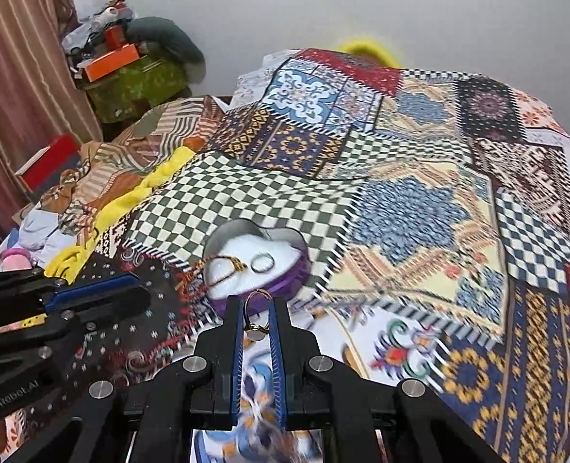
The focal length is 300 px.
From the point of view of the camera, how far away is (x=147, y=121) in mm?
1028

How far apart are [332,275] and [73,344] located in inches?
8.59

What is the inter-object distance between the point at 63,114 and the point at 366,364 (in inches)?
75.76

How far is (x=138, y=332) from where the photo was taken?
24.2cm

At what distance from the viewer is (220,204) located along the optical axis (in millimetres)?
362

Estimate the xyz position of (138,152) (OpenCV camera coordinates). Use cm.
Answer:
(-49.9, -27.5, 91.6)

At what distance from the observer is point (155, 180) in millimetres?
503

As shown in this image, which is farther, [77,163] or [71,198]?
[77,163]

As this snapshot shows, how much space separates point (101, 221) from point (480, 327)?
1.819 ft

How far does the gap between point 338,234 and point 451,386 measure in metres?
0.183

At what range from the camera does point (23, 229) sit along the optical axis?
0.640 metres

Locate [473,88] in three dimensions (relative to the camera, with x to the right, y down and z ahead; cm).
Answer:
(45.6, -33.1, 54.6)

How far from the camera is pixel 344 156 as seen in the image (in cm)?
45.6

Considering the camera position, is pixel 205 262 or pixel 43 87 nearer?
pixel 205 262

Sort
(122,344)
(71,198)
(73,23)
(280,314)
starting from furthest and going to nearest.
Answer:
(73,23) > (71,198) > (122,344) > (280,314)

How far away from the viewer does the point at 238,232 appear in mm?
310

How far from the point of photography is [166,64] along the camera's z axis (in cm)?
138.3

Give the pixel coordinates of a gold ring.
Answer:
(256, 312)
